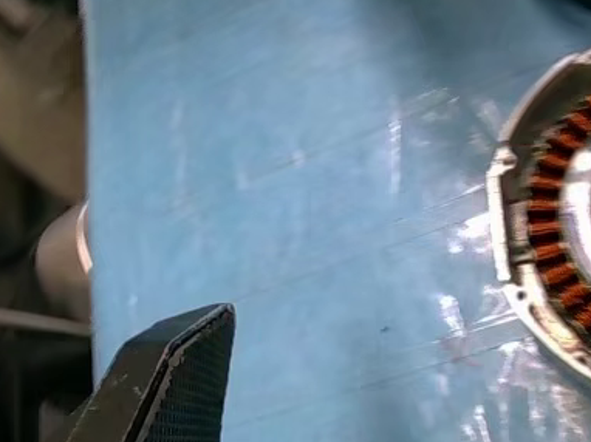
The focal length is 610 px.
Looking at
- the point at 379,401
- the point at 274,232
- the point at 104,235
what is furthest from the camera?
the point at 104,235

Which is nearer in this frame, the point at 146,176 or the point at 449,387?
the point at 449,387

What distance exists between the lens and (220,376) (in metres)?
0.096

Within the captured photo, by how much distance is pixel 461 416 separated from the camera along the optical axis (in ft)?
0.504

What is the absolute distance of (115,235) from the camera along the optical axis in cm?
23.0

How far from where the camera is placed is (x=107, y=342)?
21.4cm

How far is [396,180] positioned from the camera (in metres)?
0.188

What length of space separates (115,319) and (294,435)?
0.265 feet

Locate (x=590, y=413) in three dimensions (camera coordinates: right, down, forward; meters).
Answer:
(0.073, 0.048, 0.141)

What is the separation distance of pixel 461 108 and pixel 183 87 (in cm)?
10.9

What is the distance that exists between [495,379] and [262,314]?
0.241 feet

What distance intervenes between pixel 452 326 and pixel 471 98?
0.072 m

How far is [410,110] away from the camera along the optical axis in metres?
0.195

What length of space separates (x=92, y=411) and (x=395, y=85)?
15.7 cm

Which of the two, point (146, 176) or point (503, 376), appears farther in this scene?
point (146, 176)

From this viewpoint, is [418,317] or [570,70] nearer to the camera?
[570,70]

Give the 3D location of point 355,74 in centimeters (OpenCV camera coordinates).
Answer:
(2.0, -4.9, 20.9)

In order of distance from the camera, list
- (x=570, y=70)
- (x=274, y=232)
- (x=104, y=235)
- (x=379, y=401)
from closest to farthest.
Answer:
(x=570, y=70) < (x=379, y=401) < (x=274, y=232) < (x=104, y=235)

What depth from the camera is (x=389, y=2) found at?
214 millimetres

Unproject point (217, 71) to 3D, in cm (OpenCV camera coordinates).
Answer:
(-2.9, -5.5, 23.7)

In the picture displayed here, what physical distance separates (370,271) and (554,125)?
2.58 inches

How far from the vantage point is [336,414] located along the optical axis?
0.551 feet

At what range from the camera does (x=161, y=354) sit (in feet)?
0.254
